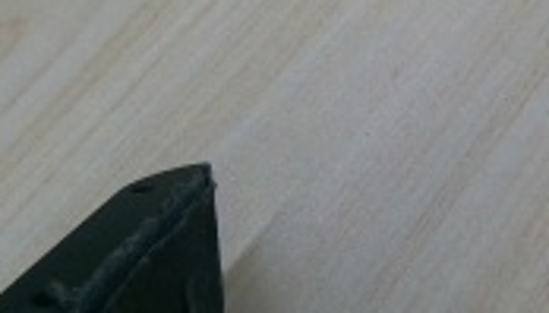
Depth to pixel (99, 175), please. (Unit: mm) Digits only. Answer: 123
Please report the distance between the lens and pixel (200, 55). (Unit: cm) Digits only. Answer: 13.1
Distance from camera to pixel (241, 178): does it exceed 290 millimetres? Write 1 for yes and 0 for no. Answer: 0
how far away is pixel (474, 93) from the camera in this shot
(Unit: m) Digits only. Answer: 0.116
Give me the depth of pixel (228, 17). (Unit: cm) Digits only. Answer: 13.4
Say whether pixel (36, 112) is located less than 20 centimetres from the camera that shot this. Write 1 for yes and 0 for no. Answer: 1
